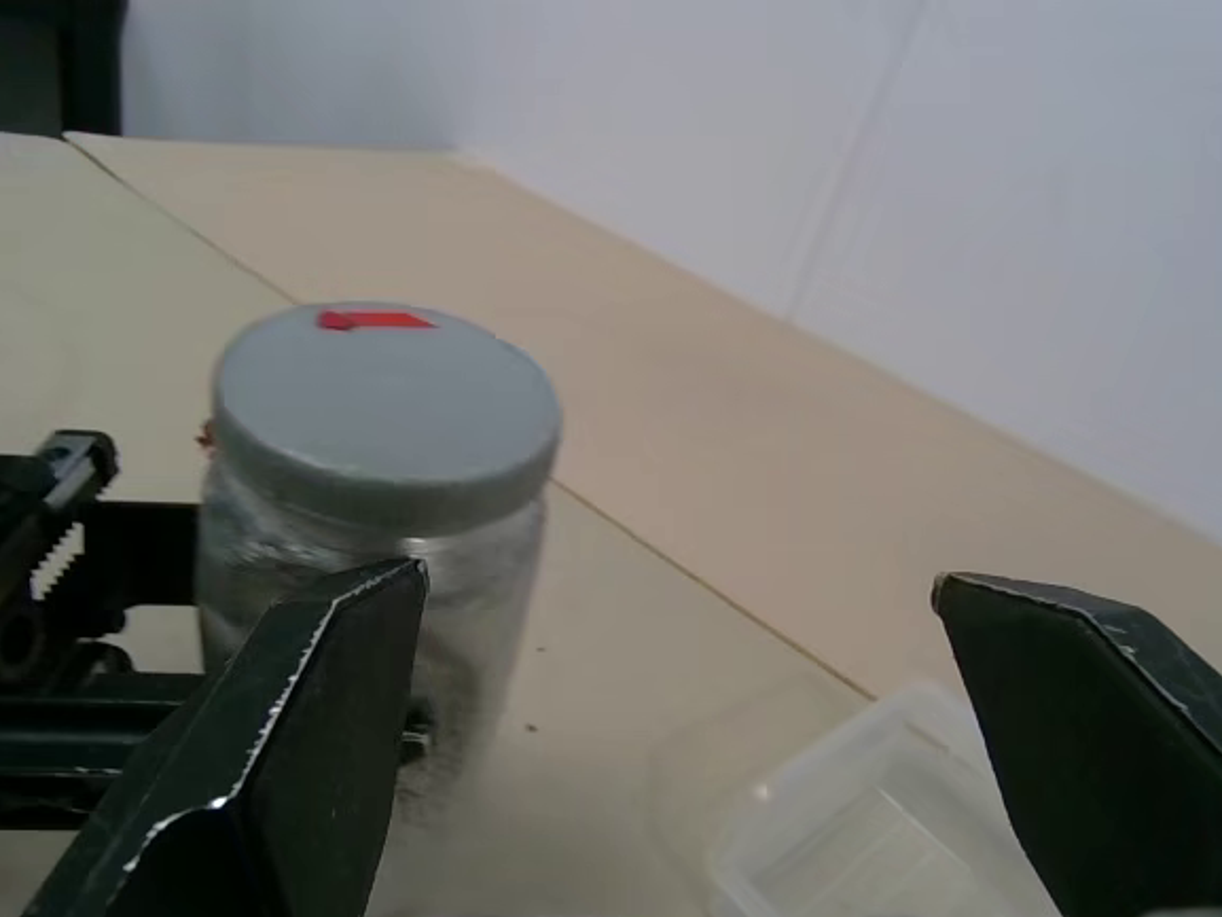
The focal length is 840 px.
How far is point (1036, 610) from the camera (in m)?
0.080
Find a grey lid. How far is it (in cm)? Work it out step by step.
Pixel: (365, 418)
Edges: (216, 374), (554, 455)
Span in pixels = √((554 - 216)² + (455 - 374)²) = 348 px
Real span ≈ 5.0 cm
Depth = focal length · real span / span in pixels = 840 · 5.0 / 348 = 12.1 cm
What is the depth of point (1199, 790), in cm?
6.2
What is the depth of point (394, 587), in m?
0.092
